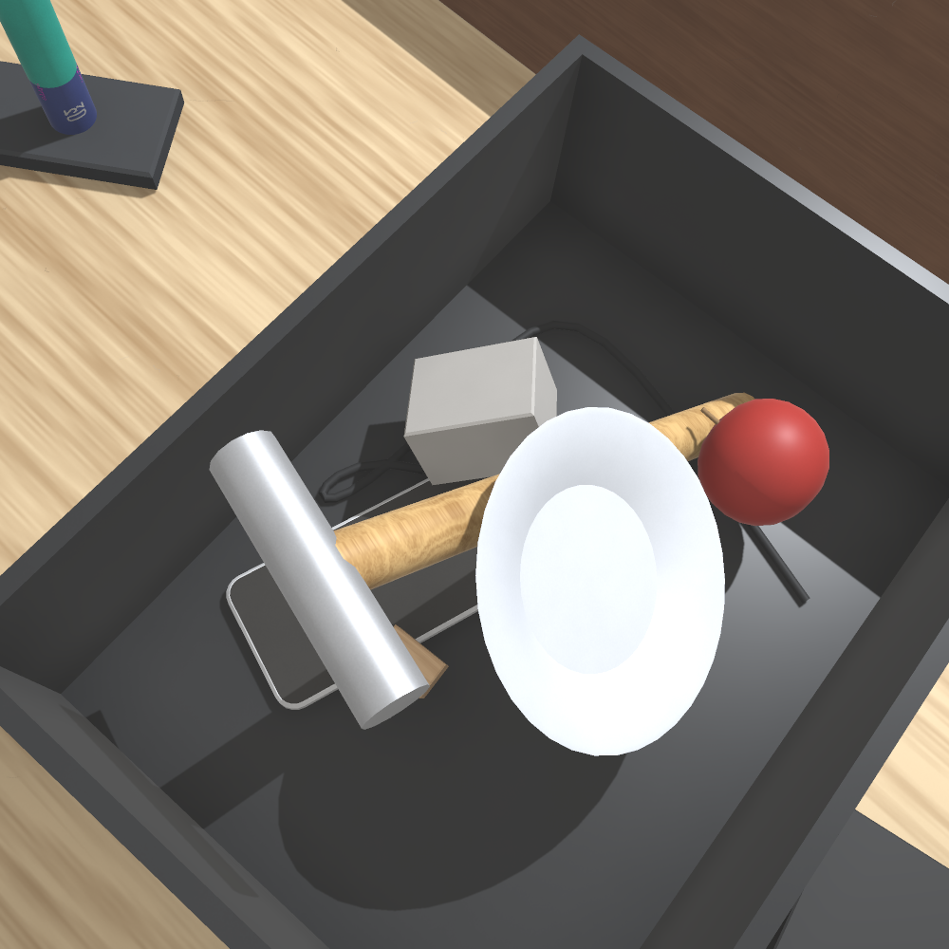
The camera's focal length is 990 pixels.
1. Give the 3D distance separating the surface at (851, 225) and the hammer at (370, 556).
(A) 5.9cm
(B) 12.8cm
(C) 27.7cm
C
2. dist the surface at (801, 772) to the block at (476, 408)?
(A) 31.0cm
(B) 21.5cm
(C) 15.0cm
B
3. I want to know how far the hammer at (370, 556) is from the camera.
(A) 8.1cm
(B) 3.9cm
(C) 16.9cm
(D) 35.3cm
D
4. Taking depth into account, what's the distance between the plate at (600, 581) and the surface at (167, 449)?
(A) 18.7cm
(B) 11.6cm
A
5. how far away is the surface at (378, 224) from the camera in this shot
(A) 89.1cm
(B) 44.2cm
B
